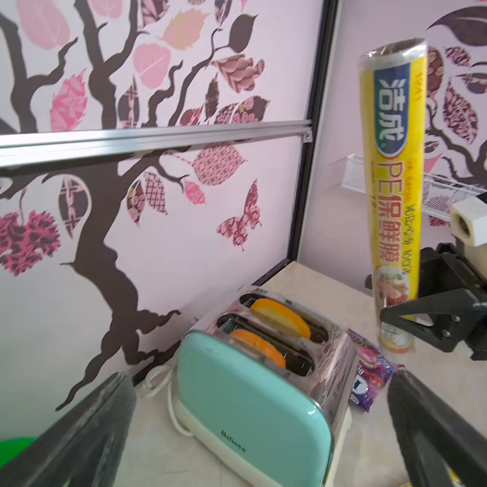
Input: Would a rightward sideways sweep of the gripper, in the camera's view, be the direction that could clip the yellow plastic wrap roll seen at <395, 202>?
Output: Yes.
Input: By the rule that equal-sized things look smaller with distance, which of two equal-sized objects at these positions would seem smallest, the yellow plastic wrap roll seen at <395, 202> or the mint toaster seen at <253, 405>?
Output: The mint toaster.
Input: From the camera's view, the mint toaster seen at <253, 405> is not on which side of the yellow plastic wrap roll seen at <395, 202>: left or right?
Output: Right.
